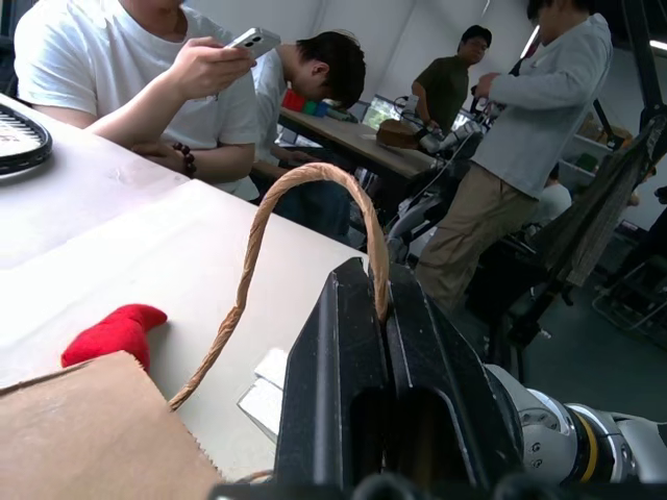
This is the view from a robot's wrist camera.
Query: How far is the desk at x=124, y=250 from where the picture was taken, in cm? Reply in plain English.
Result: The desk at x=124, y=250 is at a depth of 40.3 centimetres.
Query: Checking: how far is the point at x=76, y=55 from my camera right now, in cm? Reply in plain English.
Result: The range from the camera to the point at x=76, y=55 is 71.5 centimetres.
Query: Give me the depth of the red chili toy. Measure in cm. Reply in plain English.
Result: The distance from the camera to the red chili toy is 25.9 centimetres.
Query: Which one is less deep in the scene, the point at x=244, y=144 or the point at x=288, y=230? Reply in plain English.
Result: Of the point at x=244, y=144 and the point at x=288, y=230, the shallower in depth is the point at x=288, y=230.
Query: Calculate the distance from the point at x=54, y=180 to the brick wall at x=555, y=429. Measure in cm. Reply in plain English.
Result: I can't spot any brick wall.
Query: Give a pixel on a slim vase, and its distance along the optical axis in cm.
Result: I can't answer that: there isn't a slim vase in the photo.
